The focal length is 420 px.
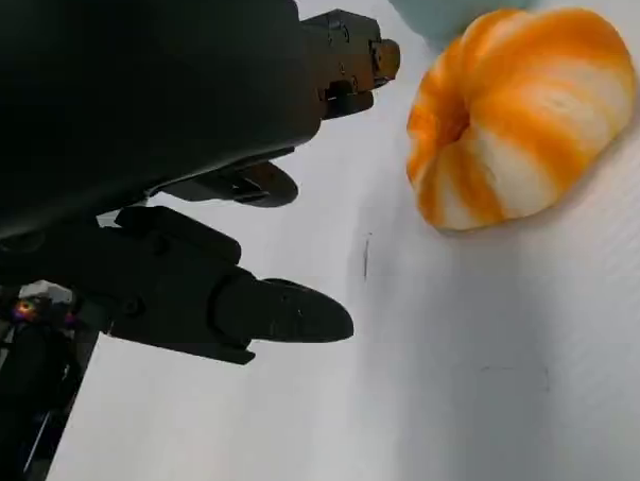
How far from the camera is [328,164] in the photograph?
311mm

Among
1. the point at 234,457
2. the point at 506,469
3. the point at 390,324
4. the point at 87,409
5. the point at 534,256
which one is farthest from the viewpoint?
the point at 87,409

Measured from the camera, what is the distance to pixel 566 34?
0.514ft

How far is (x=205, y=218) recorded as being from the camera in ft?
1.37

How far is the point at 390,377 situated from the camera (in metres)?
0.20

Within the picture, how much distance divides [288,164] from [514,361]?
0.798ft

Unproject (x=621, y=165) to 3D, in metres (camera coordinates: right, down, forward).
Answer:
(0.123, -0.031, 0.167)

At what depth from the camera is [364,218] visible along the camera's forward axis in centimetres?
26.0

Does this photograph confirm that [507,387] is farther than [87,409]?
No

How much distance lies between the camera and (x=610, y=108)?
15.5cm

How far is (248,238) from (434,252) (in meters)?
0.18

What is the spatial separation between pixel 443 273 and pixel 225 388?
0.564ft

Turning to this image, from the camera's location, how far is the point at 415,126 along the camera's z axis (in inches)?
9.00

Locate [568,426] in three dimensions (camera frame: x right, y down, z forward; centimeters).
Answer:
(8.7, 6.5, 14.3)

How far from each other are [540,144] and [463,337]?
86 mm

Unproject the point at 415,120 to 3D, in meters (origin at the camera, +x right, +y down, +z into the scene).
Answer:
(0.052, -0.066, 0.229)

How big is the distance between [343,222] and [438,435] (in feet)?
0.46

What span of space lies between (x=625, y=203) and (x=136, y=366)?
0.40 meters

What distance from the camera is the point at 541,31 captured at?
0.528 feet

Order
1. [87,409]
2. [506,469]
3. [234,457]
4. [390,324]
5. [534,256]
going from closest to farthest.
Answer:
[506,469], [534,256], [390,324], [234,457], [87,409]

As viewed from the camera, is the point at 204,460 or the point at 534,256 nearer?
the point at 534,256

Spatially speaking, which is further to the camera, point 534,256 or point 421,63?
point 421,63

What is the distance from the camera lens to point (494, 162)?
16.8 cm
